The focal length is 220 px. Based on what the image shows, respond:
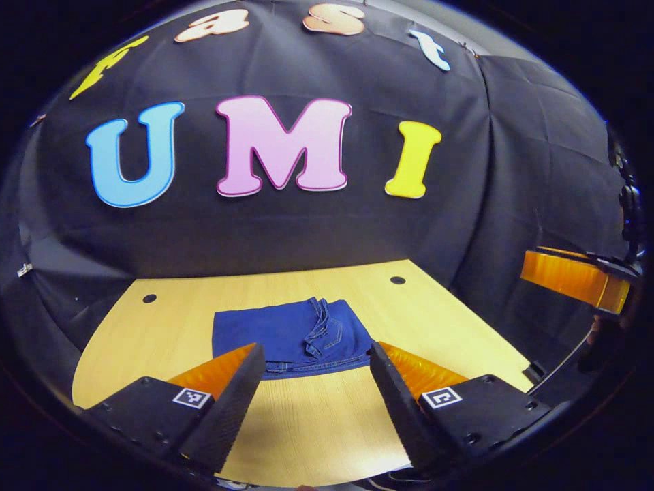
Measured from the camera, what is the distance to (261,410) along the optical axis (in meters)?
0.266

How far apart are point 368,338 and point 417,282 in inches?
13.48

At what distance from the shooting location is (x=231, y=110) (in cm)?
40.8

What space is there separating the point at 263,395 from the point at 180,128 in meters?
0.708

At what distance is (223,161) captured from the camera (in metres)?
0.466

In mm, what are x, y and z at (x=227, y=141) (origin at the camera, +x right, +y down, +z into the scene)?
(-244, -296, 446)

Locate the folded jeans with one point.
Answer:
(292, 338)

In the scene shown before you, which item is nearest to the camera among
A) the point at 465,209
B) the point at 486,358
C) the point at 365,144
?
the point at 486,358

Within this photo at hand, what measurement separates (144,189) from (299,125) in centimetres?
45.3

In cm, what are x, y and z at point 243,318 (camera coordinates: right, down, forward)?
(-21.2, 21.0, 49.8)

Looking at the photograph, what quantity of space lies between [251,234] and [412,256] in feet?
1.886

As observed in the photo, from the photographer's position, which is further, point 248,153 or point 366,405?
point 248,153

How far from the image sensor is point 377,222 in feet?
2.212

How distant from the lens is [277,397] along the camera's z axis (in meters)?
0.303

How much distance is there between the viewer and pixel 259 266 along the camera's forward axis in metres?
0.652

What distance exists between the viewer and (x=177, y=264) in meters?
0.571

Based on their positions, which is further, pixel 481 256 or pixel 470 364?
pixel 481 256

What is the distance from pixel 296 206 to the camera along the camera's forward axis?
23.02 inches
